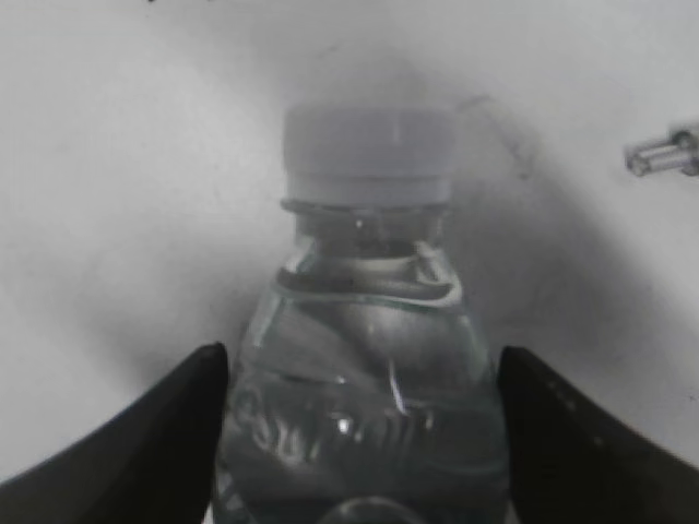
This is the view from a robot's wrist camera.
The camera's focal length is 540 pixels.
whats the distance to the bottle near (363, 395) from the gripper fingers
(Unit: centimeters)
2.0
